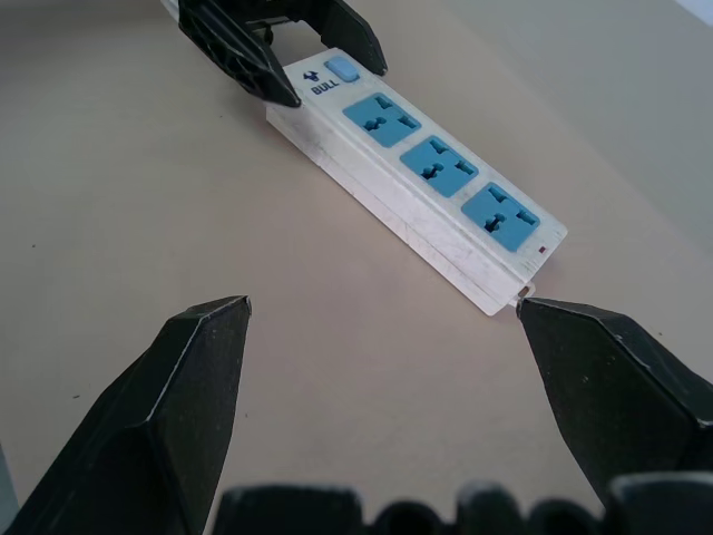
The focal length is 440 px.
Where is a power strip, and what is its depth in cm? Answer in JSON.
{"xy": [486, 236], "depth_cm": 21.2}
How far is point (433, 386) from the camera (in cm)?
20.1
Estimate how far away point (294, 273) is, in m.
0.214
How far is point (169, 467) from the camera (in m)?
0.061
